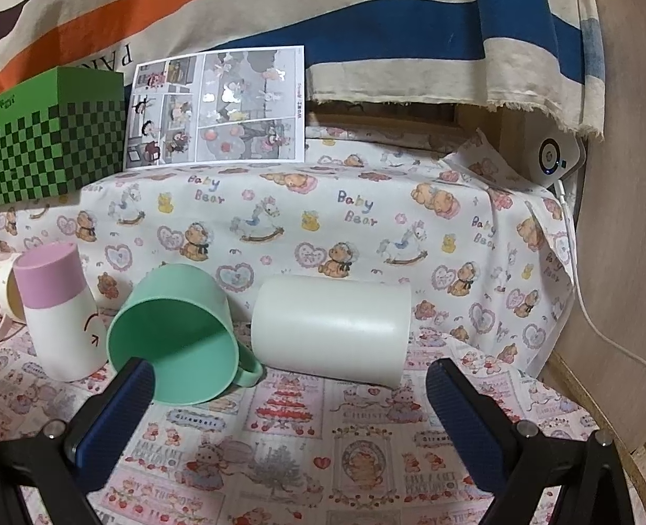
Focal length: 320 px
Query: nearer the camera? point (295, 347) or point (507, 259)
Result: I'd say point (295, 347).
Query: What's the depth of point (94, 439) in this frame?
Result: Looks like 0.054m.
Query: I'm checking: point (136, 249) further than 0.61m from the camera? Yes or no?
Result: No
